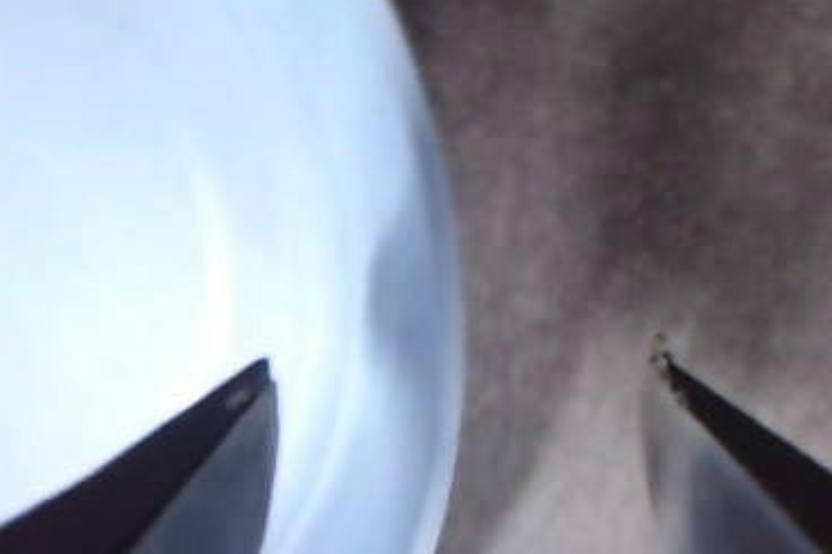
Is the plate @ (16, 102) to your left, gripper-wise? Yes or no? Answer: yes
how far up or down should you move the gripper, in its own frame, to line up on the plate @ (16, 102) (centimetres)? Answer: 3 centimetres up
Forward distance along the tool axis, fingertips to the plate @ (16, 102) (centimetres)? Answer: 4 centimetres
